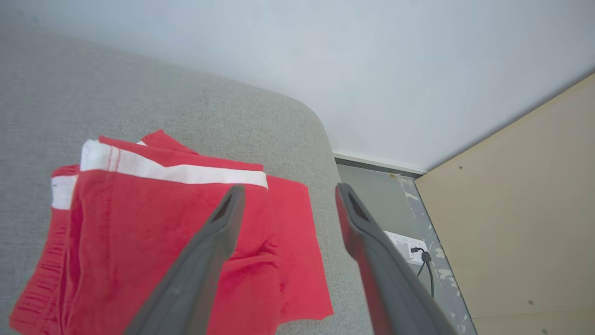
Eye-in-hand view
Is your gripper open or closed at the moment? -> My gripper is open, with a gap between its two fingers.
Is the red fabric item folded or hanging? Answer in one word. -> Folded
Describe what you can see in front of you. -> A red cloth item with a white stripe lies on a grey surface with a rounded corner, beneath my two gripper fingers. Behind the surface is a pale, plain upright surface, and a light wooden panel stands to the right. Down in the gap between them is a white object with a dark cable attached.
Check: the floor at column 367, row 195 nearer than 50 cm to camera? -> No
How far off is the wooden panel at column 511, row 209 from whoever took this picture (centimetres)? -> 71.7 cm or so.
